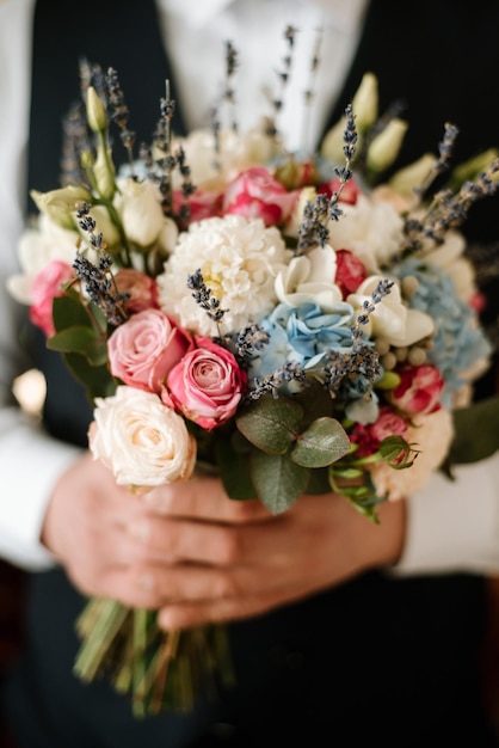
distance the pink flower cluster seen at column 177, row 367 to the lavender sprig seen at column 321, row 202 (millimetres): 112
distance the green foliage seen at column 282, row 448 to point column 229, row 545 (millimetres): 193
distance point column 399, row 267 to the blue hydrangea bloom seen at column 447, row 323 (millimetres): 42
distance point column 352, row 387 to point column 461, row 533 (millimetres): 324
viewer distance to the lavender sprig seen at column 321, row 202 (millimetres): 493
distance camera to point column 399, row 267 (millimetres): 554
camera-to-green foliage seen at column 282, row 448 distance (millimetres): 508
